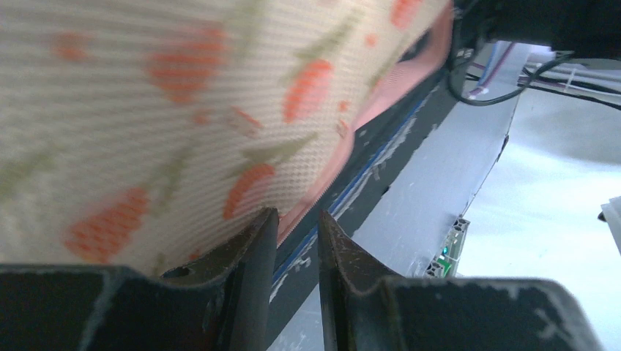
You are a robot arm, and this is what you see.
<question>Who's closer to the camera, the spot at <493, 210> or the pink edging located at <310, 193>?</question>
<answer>It's the pink edging located at <310, 193>.</answer>
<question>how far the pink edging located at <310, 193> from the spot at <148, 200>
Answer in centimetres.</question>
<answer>Estimated: 9cm.</answer>
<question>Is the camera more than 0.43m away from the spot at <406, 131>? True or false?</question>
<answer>False.</answer>
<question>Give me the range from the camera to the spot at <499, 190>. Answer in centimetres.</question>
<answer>Close to 119cm.</answer>
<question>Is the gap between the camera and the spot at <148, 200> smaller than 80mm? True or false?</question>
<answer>False.</answer>
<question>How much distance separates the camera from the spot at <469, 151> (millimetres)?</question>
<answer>It's 507mm away.</answer>
